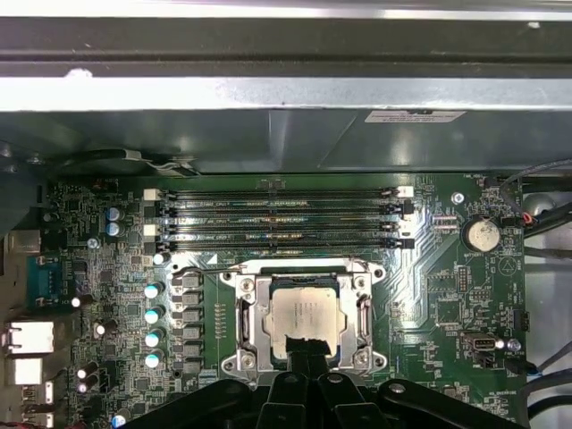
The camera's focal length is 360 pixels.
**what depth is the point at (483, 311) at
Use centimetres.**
22.6 centimetres

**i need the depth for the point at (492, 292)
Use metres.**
0.227 metres

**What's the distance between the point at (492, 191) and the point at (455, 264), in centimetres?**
5.3 centimetres

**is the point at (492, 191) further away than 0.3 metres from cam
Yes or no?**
No

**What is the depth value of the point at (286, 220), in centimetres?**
22.1 centimetres

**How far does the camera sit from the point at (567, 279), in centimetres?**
24.3 centimetres

